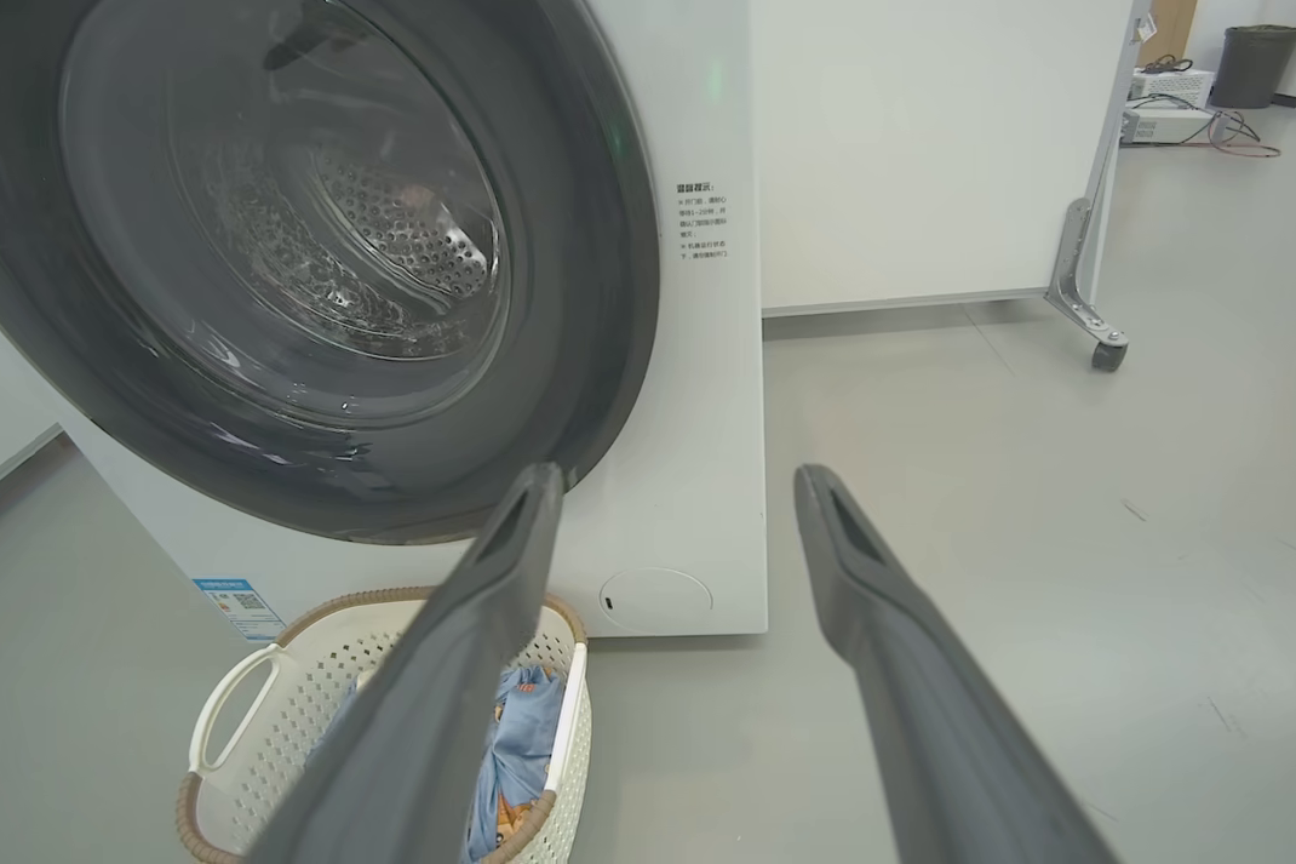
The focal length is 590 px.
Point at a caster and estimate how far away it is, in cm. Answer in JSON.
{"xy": [1110, 353], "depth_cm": 87.6}
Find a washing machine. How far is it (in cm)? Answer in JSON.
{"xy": [345, 225], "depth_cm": 39.7}
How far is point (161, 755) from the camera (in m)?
0.562
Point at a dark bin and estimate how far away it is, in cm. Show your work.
Position in the image: (1261, 44)
Opposite edges: (1221, 58), (1282, 73)
Apparent size = sqrt((1282 - 1221)^2 + (73 - 58)^2) = 63 px
Physical size: about 21.1 cm
Distance = focal length * physical size / apparent size = 590 * 21.1 / 63 = 197.6 cm
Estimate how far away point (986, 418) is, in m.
0.825
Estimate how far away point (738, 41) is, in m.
0.290
